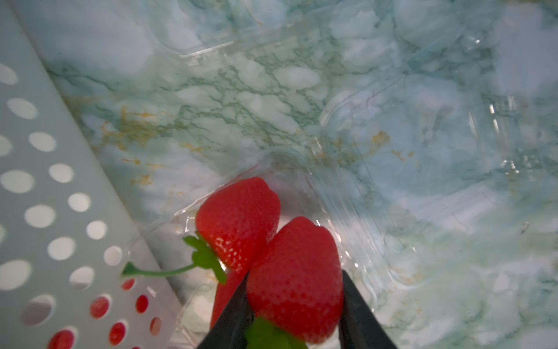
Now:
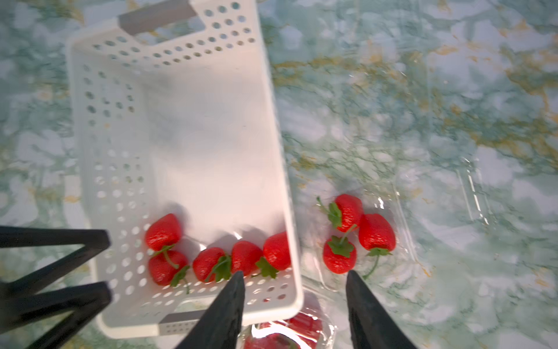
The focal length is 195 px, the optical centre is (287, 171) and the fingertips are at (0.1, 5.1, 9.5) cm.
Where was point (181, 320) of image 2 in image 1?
out of view
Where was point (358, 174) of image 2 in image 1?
[255, 130]
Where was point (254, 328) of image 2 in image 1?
out of view
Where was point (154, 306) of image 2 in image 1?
out of view
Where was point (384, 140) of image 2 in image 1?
[294, 36]
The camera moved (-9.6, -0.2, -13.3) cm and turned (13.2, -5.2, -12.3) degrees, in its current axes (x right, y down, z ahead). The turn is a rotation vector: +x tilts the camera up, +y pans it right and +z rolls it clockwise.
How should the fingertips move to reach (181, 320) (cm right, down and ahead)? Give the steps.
Same point in image 1: out of view, so can't triangulate
Depth by eye ≈ 17.9 cm
Right of the camera ≈ -9.9 cm
Down from the camera ≈ 12.8 cm
Offset = (right, down, depth) - fingertips = (-9.9, 12.8, 17.9) - (0.1, 5.1, 9.5) = (-10.0, 7.7, 8.4) cm
Is that point where the fingertips would close? no
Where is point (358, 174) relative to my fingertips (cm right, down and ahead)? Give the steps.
Same point in image 1: (255, 130)
Lens distortion: small
With the camera's turn undone = (255, 130) rotated by (-13.2, 5.2, 12.3) degrees = (278, 172)
Shift in x = 278 - 358 = -80 px
Pixels from centre = 278 - 287 = -9 px
Depth = (focal length * move right - pixels from centre * move ahead) / shift = (195 * (-9.6) - (-9) * (-13.3)) / (-80) = (-1872 - 119.7) / (-80) = -1991.7 / (-80) = 24.9 cm
Right of the camera = (x - centre x) * depth / focal length = (358 - 287) * 24.9 / 195 = 9.1 cm
Down from the camera = (y - centre y) * depth / focal length = (174 - 171) * 24.9 / 195 = 0.4 cm
Offset = (right, down, depth) - fingertips = (9.1, 0.4, 24.9) - (0.1, 5.1, 9.5) = (9.0, -4.7, 15.4) cm
Is that point where the fingertips would close? no
